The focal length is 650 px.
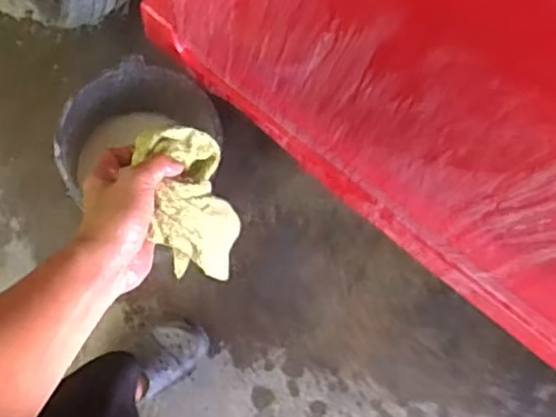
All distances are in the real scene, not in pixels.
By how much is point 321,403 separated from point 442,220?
0.513 meters

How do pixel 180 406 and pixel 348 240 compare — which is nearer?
pixel 180 406

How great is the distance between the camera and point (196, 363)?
136.2 centimetres

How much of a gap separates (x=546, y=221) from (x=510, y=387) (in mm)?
703

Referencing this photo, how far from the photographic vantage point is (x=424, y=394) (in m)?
1.481

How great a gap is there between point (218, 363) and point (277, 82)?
0.611 m

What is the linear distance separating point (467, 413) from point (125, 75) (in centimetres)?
103.4

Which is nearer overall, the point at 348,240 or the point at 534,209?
the point at 534,209

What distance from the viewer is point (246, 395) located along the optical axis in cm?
138.7

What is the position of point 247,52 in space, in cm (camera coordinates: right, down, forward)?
(-5.6, -26.6, 110.8)

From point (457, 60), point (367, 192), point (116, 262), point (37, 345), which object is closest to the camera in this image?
point (37, 345)

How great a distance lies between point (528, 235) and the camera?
103.3cm

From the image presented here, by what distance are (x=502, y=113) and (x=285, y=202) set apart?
0.737m

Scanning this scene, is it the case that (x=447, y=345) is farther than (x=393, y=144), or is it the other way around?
(x=447, y=345)

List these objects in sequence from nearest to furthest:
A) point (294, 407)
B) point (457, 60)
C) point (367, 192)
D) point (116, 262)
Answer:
point (116, 262) < point (457, 60) < point (367, 192) < point (294, 407)

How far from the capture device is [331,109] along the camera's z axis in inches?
42.96

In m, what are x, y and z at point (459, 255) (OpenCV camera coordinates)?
(0.320, 0.083, 1.230)

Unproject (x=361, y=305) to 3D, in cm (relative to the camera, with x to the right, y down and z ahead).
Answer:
(18.0, 21.6, 149.6)

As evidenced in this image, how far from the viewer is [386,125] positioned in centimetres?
101.7

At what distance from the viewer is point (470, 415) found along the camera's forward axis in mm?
1501

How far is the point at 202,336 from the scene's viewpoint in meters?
1.319

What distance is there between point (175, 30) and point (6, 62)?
0.515 metres

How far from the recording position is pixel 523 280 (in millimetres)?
1175
